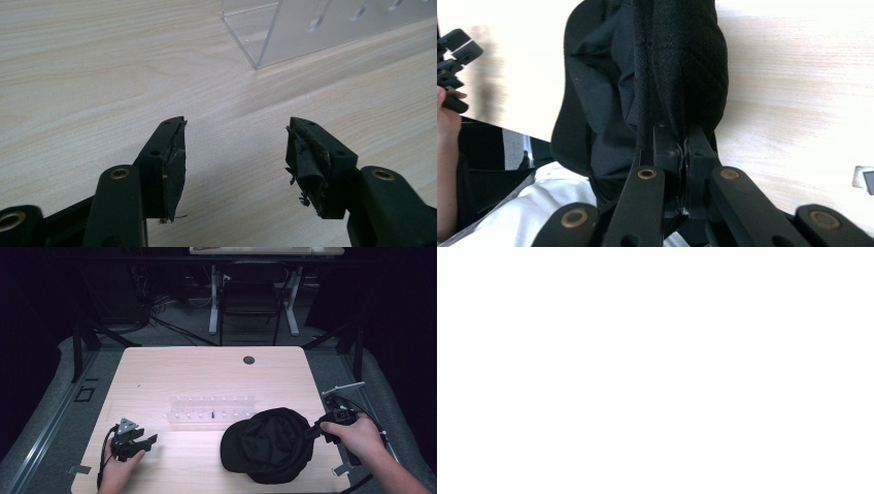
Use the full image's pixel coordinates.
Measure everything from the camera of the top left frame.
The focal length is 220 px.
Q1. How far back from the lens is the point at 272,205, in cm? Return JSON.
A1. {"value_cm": 12.8}

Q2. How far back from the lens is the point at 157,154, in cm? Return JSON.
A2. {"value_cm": 7.3}

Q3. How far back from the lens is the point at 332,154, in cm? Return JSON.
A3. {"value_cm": 7.2}

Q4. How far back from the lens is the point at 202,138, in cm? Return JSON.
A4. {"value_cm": 14.4}

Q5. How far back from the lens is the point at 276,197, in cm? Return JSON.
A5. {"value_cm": 13.0}

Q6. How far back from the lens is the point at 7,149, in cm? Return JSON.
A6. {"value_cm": 13.0}

